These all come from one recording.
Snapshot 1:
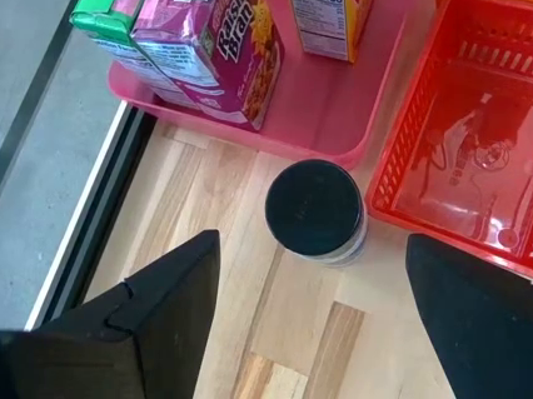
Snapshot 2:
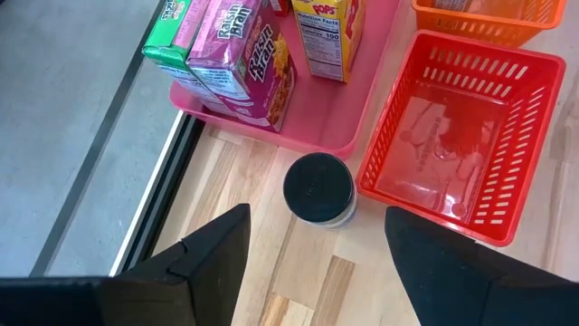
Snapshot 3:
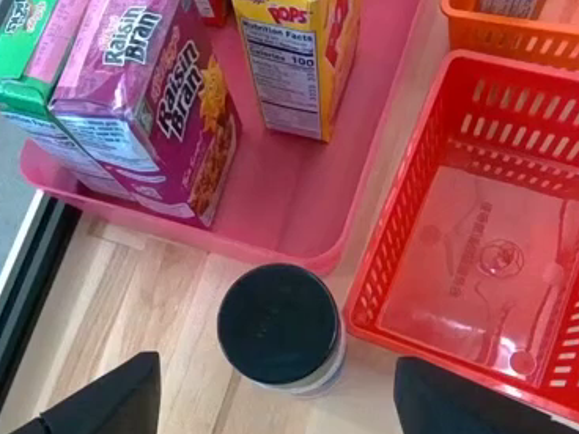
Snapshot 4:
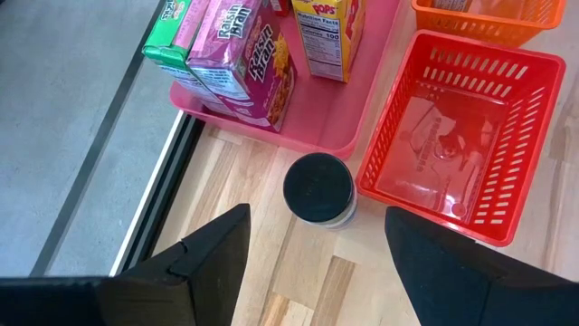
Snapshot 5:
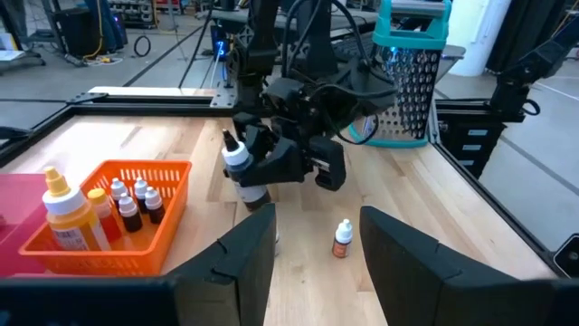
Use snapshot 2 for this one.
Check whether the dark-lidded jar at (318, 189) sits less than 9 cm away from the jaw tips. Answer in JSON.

{"estimate": true}

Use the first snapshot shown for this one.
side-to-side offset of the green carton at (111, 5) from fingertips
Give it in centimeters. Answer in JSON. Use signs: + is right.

{"right_cm": -10.0}

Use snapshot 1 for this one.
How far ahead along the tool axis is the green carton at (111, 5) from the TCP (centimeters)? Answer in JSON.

{"estimate_cm": 14.0}

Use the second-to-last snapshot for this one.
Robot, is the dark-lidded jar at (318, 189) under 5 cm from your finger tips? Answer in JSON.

{"estimate": false}

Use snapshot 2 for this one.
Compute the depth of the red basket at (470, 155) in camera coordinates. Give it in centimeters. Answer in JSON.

{"estimate_cm": 26.8}

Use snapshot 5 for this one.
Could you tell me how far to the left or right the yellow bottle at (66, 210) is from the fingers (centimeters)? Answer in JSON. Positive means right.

{"right_cm": -20.5}

